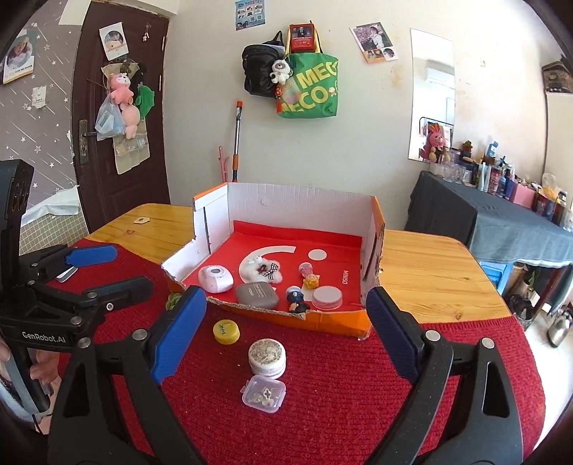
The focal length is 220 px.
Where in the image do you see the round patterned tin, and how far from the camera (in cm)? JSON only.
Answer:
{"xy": [267, 356], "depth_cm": 17.7}

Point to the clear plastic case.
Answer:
[264,394]

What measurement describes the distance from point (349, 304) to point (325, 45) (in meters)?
1.36

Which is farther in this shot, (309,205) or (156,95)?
(156,95)

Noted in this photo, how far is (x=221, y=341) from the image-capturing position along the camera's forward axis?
0.21m

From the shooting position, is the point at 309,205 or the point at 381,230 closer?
the point at 381,230

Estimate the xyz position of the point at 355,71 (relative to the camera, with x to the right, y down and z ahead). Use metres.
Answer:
(0.405, -0.897, 0.980)

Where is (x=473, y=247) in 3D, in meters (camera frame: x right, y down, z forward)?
(0.673, 0.070, 0.572)

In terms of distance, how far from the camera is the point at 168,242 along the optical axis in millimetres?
425

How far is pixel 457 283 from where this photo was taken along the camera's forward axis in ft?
0.99

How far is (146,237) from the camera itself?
444 mm

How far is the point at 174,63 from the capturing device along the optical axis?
1172 mm

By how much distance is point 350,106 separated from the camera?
1.09 metres

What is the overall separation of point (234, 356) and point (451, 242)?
0.53 m

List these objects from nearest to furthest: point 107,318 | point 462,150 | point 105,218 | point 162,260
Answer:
point 107,318, point 162,260, point 462,150, point 105,218

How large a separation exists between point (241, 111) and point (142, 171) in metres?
0.84

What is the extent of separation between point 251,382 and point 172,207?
58.8cm

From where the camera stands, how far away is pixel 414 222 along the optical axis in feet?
3.75

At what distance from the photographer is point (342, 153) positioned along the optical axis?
1.23 m

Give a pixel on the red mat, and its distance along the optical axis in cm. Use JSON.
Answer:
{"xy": [358, 411], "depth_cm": 14.2}
